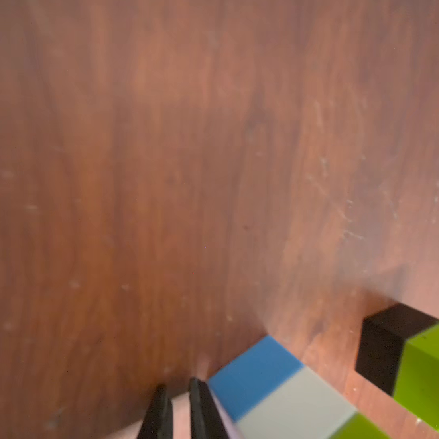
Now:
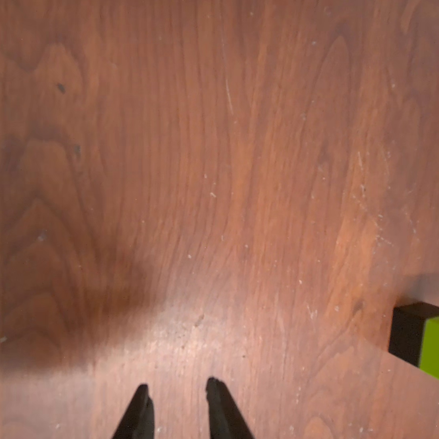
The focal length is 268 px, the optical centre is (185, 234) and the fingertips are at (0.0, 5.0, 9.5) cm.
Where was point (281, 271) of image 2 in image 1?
[196, 309]
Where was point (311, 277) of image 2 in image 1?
[246, 309]
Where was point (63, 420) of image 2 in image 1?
out of view
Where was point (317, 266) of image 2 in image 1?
[256, 291]
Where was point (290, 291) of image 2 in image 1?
[215, 334]
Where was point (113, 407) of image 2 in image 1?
out of view
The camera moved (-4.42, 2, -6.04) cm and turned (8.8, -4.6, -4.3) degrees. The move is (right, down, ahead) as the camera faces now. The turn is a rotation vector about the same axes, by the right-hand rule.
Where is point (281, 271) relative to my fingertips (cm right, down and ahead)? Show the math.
In image 1: (196, 309)
Lens distortion: small
Without the rotation = (196, 309) rotated by (-8.8, 4.6, 4.3) degrees = (211, 358)
Parallax in y = 358 − 271 = 87 px
Pixels from centre = 358 − 234 = 124 px
Depth = (focal length × move down − pixels from centre × move ahead) / parallax = (268 × 2 − 124 × (-6.04)) / 87 = (536 − (-748.96)) / 87 = 1284.96 / 87 = 14.8 cm
Right of the camera = (x − centre x) × depth / focal length = (281 − 185) × 14.8 / 268 = 5.3 cm
Down from the camera = (y − centre y) × depth / focal length = (271 − 234) × 14.8 / 268 = 2.0 cm
Offset = (right, down, depth) − fingertips = (5.3, 2.0, 14.8) − (0.0, 5.0, 9.5) = (5.3, -3.0, 5.3) cm
Would closing now pinch that exact spot? no
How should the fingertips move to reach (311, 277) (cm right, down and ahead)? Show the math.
In image 1: (246, 309)
Lens distortion: small
Without the rotation = (246, 309) rotated by (-8.8, 4.6, 4.3) degrees = (266, 364)
Parallax in y = 364 − 277 = 87 px
Pixels from centre = 364 − 234 = 130 px
Depth = (focal length × move down − pixels from centre × move ahead) / parallax = (268 × 2 − 130 × (-6.04)) / 87 = (536 − (-785.2)) / 87 = 1321.2 / 87 = 15.2 cm
Right of the camera = (x − centre x) × depth / focal length = (311 − 185) × 15.2 / 268 = 7.1 cm
Down from the camera = (y − centre y) × depth / focal length = (277 − 234) × 15.2 / 268 = 2.4 cm
Offset = (right, down, depth) − fingertips = (7.1, 2.4, 15.2) − (0.0, 5.0, 9.5) = (7.1, -2.6, 5.7) cm
Would closing now pinch that exact spot? no
